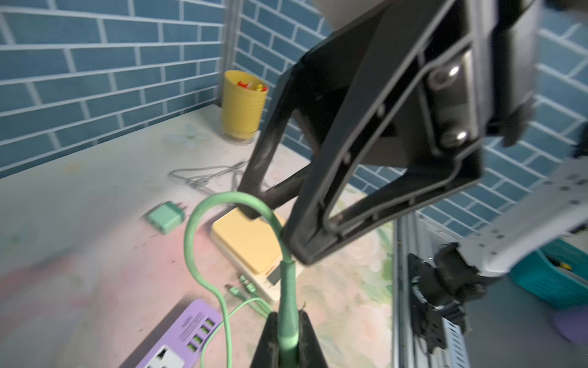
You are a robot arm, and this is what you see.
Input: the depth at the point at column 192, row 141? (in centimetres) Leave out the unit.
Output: 54.9
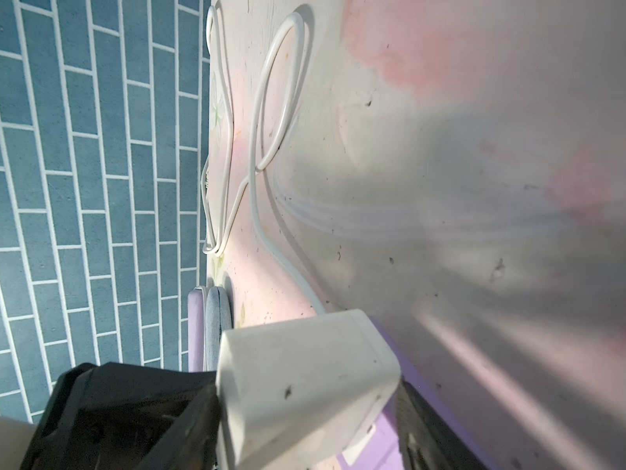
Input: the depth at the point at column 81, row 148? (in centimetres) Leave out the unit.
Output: 44.4
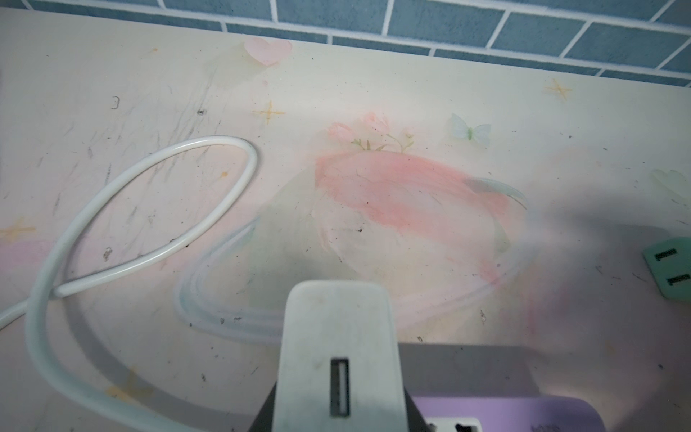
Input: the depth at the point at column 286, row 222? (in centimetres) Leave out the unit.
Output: 17.5
